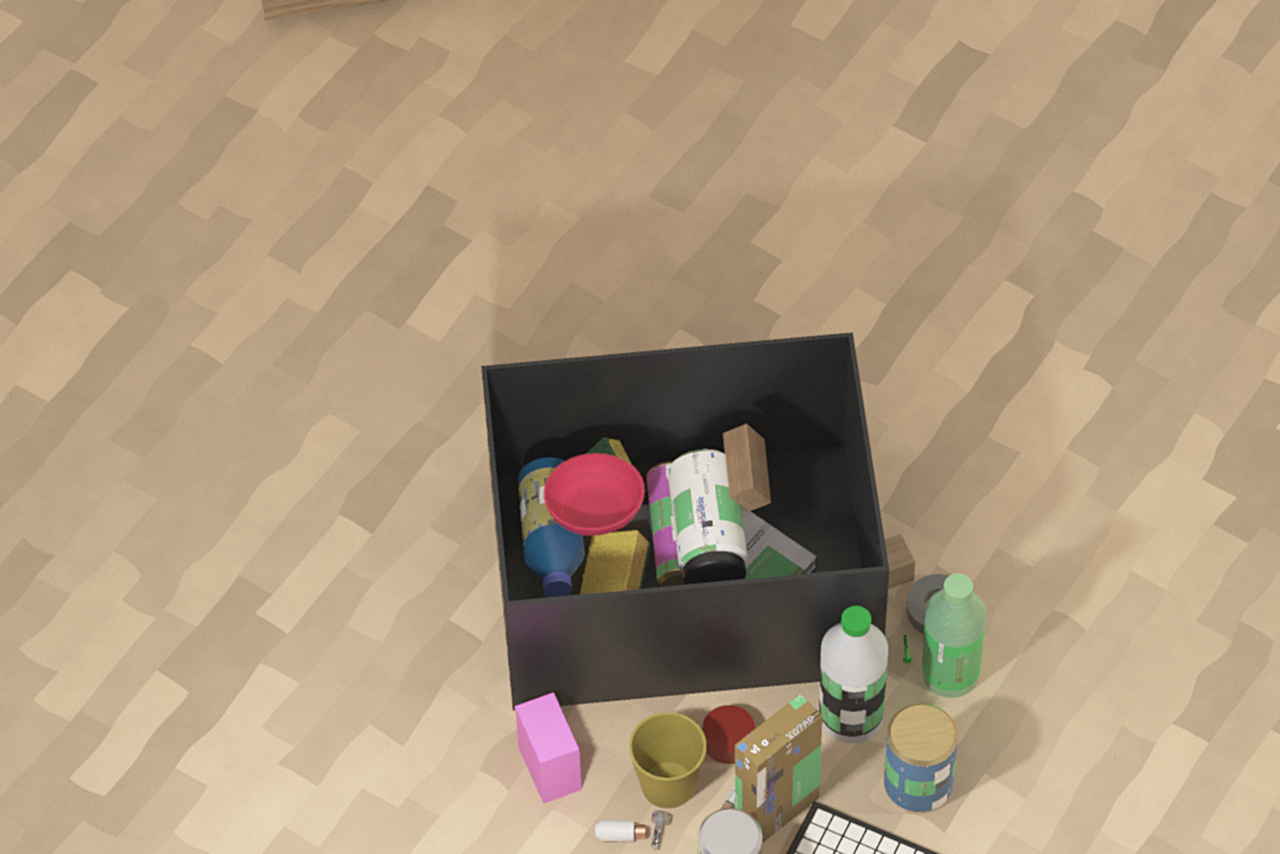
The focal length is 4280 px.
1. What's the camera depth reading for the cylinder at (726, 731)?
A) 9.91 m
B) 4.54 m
B
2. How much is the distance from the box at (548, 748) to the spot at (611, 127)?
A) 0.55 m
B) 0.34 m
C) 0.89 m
C
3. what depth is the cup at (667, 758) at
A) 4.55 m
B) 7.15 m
A
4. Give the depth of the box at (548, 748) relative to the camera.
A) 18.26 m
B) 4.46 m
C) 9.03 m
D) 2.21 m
B
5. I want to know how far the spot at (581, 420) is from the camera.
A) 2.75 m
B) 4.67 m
B
